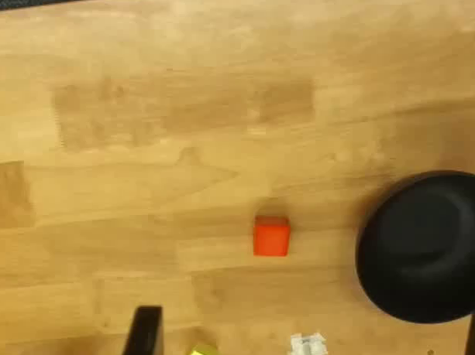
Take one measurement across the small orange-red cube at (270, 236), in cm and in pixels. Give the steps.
Physical span ≈ 4.2 cm
Endpoints: (270, 255), (272, 217)
Apparent span = √((272 − 270)² + (255 − 217)²) = 38 px
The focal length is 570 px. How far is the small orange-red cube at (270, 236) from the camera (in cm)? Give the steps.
Depth = focal length × physical span ÷ apparent span = 570 × 4.2 ÷ 38 = 63.0 cm
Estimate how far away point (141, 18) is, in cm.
55.7
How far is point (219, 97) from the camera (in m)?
0.588
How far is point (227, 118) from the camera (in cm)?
59.7
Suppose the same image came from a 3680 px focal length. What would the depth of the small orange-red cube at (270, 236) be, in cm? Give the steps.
Depth = focal length × physical span ÷ apparent span = 3680 × 4.2 ÷ 38 = 406.7 cm
